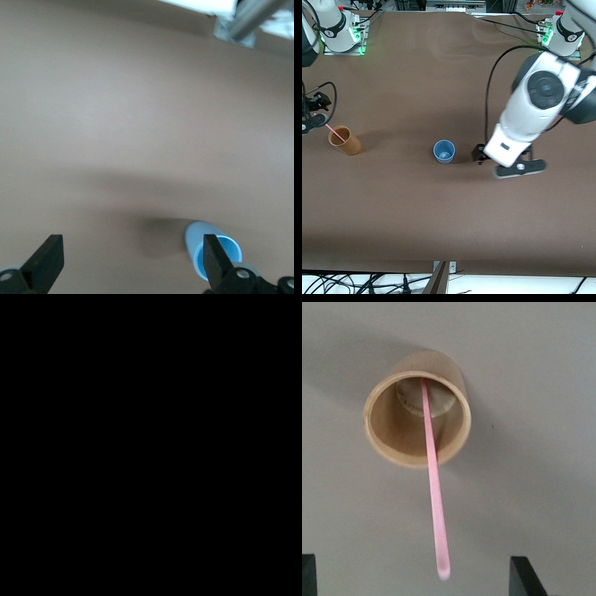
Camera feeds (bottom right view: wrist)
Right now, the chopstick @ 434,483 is 10.0 centimetres from the gripper tips.
